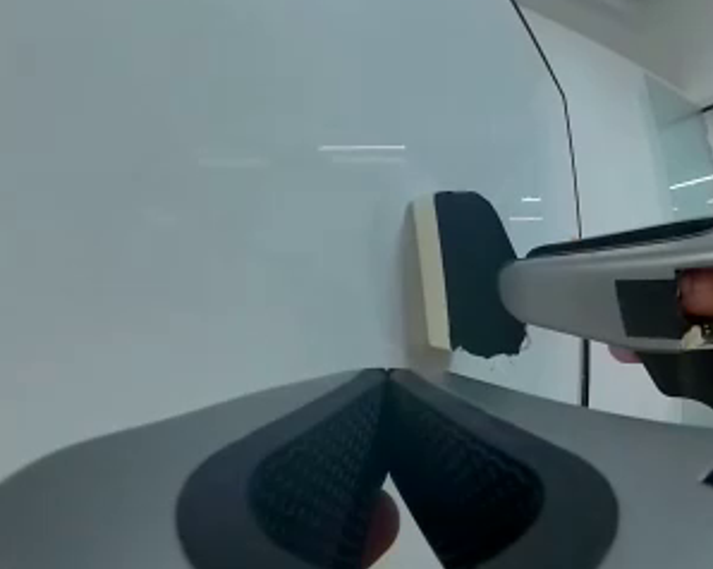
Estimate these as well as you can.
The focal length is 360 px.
Out of the surface at (178,369) and the surface at (441,166), the one further from the camera is the surface at (441,166).
Out of the surface at (611,202) and the surface at (374,13), the one further from the camera is the surface at (611,202).
Out of the surface at (558,142) and the surface at (424,139), the one further from the camera is the surface at (558,142).
The camera's distance to the surface at (467,311) comes out to 243 mm.
